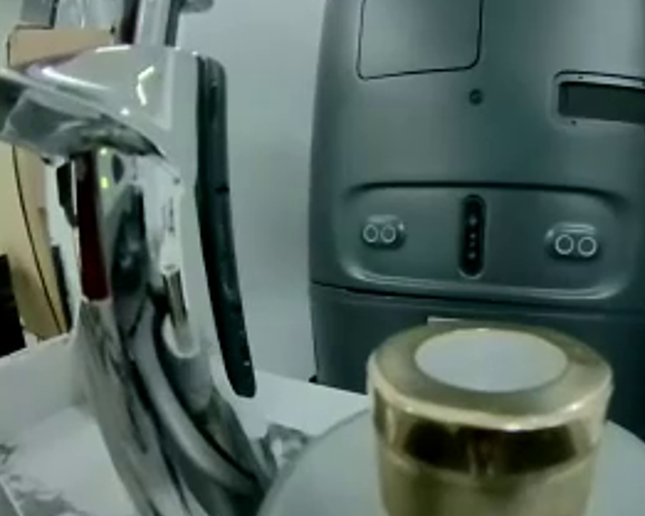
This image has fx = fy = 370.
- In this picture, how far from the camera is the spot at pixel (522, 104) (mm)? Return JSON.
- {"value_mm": 361}
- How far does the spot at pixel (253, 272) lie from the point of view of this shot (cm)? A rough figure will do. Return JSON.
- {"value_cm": 70}
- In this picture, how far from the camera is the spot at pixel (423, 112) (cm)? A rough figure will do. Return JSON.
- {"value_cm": 43}
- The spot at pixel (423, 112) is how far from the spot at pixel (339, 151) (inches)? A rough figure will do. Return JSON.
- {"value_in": 5}
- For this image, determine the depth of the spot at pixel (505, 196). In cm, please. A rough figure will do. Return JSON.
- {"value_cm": 38}
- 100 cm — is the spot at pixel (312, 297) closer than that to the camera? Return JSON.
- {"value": true}
